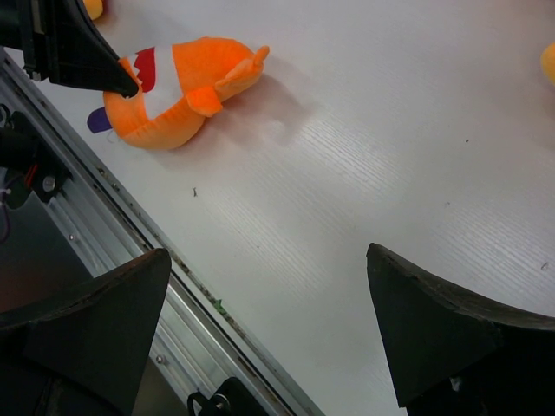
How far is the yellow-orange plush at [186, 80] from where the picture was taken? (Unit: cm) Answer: Somewhere near 36.6 cm.
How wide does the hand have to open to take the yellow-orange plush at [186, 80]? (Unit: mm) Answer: The yellow-orange plush at [186, 80]: about 96 mm.
